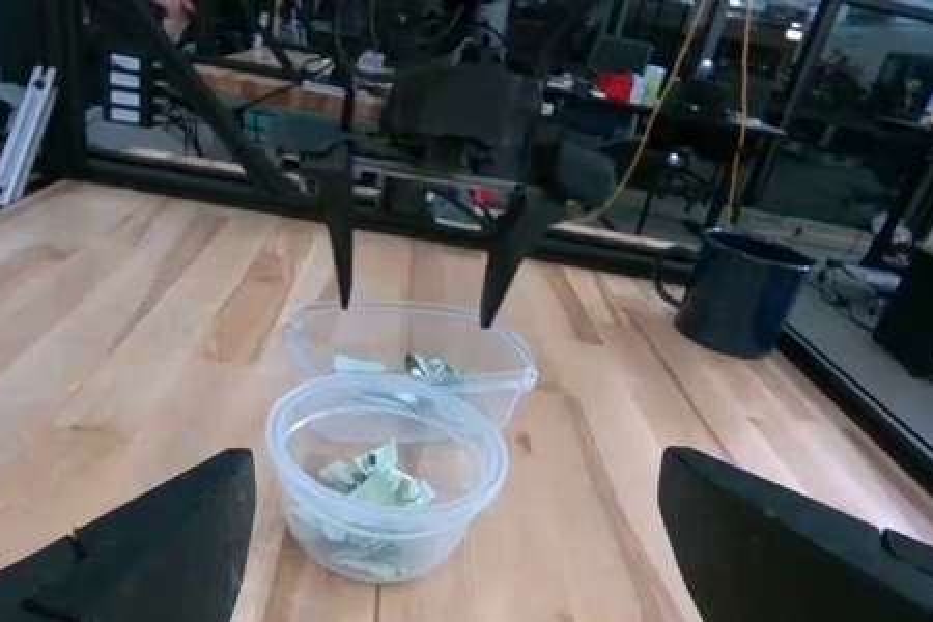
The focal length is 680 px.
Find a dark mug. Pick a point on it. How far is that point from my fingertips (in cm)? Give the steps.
Where the fingertips would meet: pixel (476, 485), depth ≈ 10.9 cm
Dark mug: pixel (743, 287), depth ≈ 57.2 cm
Forward = object depth − fingertip depth = 57.2 − 10.9 = 46.3 cm
Right of the fingertips ≈ 27.3 cm
Down from the fingertips ≈ -9.0 cm
Distance = √(forward² + right² + down²) = √(46.3² + 27.3² + (-9.0)²) = 54.5 cm
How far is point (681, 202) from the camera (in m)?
3.660
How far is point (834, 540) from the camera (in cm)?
7.3
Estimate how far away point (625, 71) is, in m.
3.298
